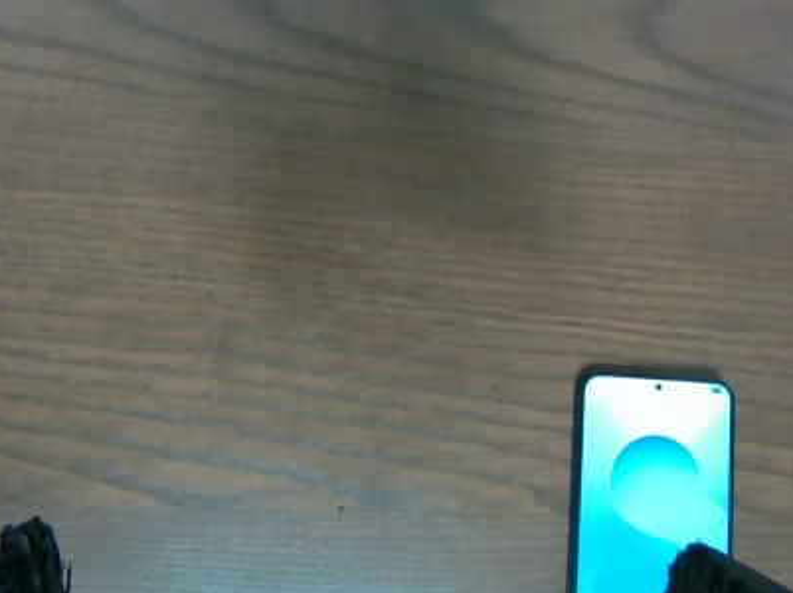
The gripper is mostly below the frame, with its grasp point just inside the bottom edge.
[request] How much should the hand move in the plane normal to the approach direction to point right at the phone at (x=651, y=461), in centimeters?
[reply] 13.4 cm to the right / 10.2 cm down
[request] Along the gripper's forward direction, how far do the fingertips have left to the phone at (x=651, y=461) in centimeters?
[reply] approximately 17.5 cm
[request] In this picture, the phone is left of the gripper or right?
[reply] right
